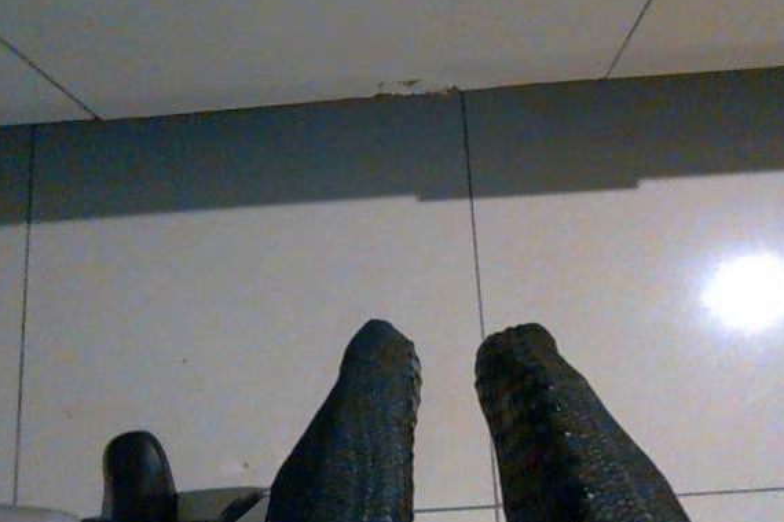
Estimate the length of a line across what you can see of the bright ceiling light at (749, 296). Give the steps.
Actual size ≈ 10.6 cm
Endpoints: (731, 329), (772, 256)
Apparent size = √((772 - 731)² + (329 - 256)²) = 84 px
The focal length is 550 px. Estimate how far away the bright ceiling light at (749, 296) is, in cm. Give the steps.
Depth = focal length × actual size / apparent size = 550 × 10.6 / 84 = 69.4 cm
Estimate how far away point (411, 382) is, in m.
0.09
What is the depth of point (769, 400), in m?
0.65
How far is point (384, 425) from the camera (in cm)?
7.0
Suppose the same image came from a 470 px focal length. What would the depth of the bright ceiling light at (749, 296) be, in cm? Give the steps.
Depth = focal length × actual size / apparent size = 470 × 10.6 / 84 = 59.3 cm
